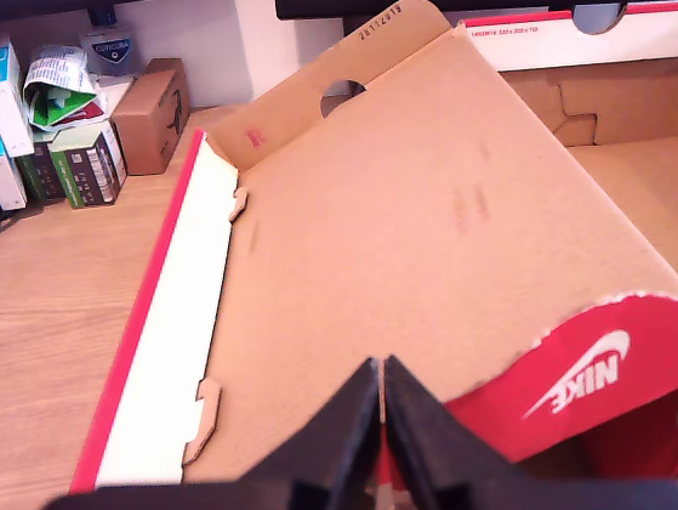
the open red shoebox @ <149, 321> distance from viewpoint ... 26.4 cm
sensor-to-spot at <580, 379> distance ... 12.7 cm
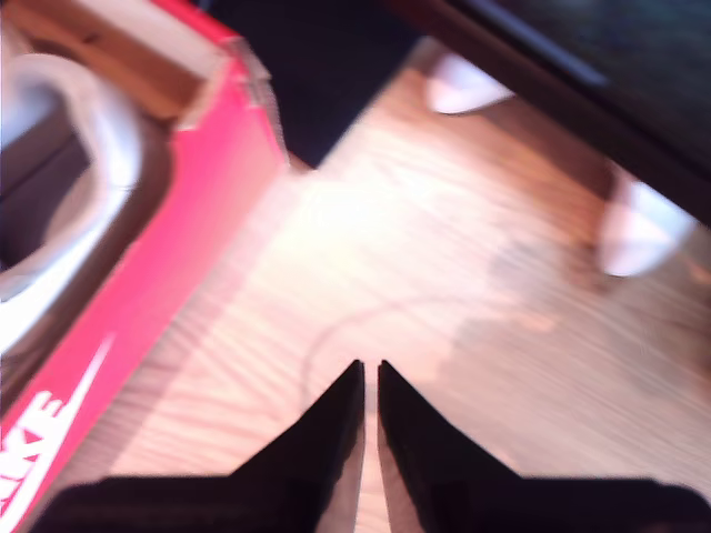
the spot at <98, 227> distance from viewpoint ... 18.9 cm
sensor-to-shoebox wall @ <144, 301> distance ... 21.6 cm
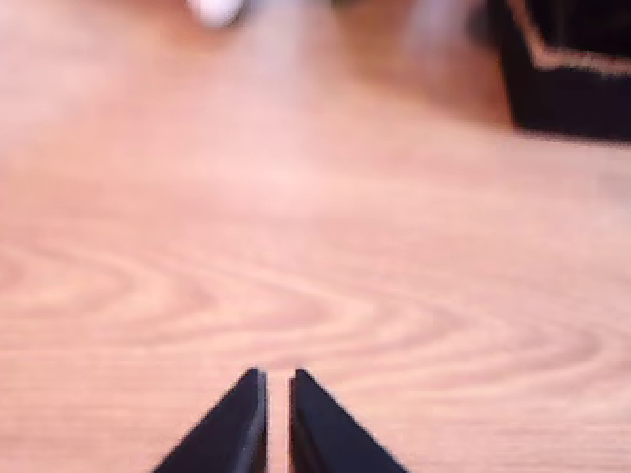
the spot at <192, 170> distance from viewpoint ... 33.7 cm
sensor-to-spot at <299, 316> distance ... 29.7 cm
